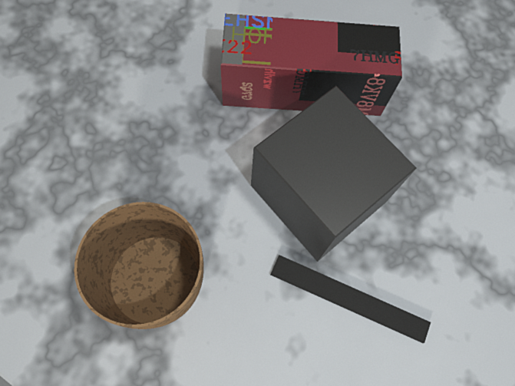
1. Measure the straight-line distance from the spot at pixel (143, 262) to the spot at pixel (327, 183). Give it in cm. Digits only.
12.3
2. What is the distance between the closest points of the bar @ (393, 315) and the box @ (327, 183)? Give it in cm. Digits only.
0.6
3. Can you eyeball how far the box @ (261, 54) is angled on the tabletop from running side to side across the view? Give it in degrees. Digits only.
3
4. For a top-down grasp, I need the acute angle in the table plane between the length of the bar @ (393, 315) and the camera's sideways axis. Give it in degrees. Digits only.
24
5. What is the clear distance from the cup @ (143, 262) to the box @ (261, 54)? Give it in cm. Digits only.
9.2
